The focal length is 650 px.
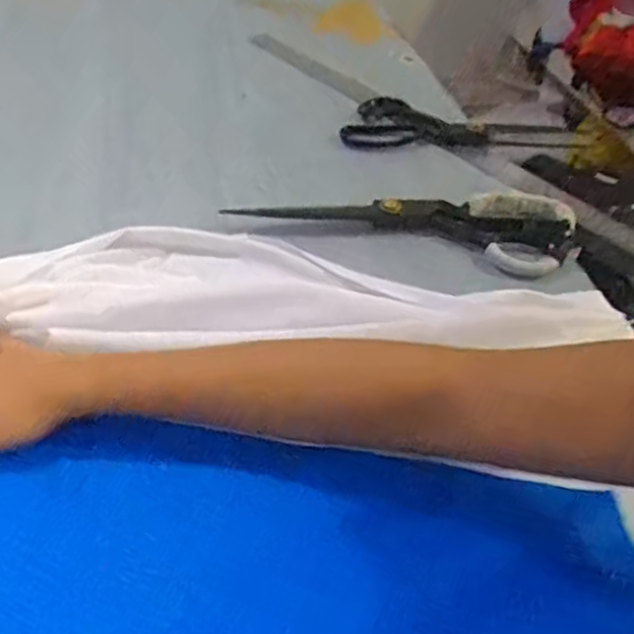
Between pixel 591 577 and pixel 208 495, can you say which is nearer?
pixel 591 577

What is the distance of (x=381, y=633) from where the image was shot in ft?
1.161

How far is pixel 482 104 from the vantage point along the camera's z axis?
153.1 centimetres

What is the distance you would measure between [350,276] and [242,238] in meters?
0.106

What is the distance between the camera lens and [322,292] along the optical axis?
0.498 m

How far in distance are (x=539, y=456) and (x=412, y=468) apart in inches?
2.82

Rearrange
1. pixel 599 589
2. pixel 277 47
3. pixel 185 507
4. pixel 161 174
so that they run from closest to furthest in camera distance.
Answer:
pixel 599 589, pixel 185 507, pixel 161 174, pixel 277 47

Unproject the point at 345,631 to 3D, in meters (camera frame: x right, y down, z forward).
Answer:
(0.015, 0.173, 0.356)

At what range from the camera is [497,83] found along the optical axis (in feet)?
4.778

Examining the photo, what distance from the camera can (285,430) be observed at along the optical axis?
0.391m

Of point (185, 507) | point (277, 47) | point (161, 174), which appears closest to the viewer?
point (185, 507)

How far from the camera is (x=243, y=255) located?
538 mm

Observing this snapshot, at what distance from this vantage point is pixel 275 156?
0.663 metres

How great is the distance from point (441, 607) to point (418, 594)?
0.045 ft

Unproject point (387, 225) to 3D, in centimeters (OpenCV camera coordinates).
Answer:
(5.9, -7.6, 54.4)

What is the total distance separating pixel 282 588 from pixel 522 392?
0.571ft

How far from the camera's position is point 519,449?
360mm

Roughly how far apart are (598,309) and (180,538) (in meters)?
0.317

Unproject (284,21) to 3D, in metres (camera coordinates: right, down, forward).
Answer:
(-0.043, -0.385, 0.845)

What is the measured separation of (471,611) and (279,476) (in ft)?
0.425

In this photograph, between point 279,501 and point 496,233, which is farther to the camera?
point 496,233

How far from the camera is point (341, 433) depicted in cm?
38.7

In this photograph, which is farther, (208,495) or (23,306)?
(23,306)
